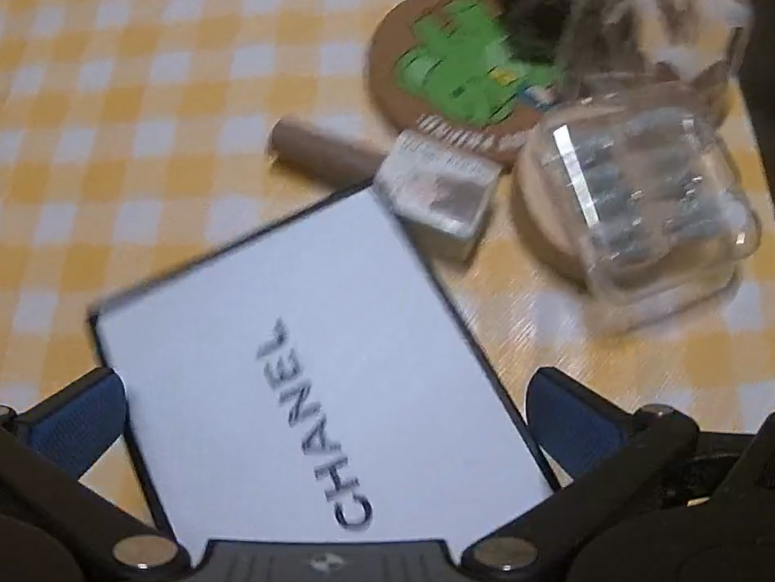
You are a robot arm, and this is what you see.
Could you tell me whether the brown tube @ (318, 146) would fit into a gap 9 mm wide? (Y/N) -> N
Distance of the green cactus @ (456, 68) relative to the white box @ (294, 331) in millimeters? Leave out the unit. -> 149
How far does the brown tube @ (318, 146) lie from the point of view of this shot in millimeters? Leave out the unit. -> 225
